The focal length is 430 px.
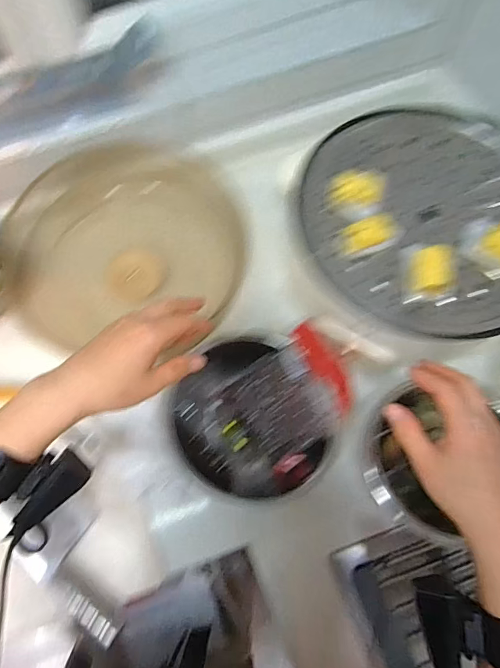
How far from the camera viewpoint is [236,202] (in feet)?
2.024

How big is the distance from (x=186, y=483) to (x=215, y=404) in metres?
0.115

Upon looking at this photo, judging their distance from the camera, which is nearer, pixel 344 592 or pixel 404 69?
pixel 344 592

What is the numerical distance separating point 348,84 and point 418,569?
783mm

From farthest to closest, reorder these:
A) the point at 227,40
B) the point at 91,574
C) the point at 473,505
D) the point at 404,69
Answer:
1. the point at 404,69
2. the point at 227,40
3. the point at 91,574
4. the point at 473,505

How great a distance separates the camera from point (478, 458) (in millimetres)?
361

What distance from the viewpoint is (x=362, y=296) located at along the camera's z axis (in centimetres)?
56.1

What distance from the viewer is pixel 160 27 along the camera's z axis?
643 mm

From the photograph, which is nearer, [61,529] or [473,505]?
[473,505]

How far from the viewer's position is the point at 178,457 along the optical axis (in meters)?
0.578

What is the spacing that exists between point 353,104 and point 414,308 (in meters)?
0.484

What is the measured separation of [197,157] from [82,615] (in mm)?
672

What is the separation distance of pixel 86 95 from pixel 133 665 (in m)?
0.847

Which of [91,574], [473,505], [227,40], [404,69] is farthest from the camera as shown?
[404,69]

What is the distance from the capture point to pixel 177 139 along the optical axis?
76.3 centimetres

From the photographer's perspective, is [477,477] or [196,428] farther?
[196,428]

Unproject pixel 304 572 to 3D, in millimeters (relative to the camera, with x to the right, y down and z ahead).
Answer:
(66, 318, 575)

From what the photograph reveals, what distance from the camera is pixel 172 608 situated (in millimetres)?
648

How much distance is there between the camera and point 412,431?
389mm

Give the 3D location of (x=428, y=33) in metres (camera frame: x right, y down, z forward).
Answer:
(0.278, -0.483, 0.769)

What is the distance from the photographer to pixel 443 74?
800 millimetres

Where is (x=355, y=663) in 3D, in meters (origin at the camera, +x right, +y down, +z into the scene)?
(0.125, 0.409, 0.540)

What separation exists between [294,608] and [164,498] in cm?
22.0
